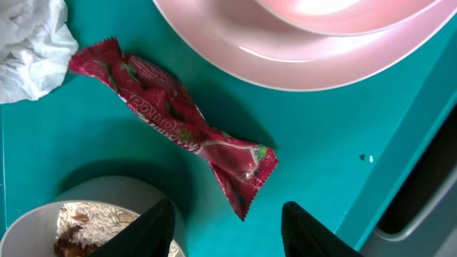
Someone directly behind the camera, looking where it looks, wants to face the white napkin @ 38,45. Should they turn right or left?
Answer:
Left.
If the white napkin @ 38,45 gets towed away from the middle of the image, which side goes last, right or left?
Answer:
Right.
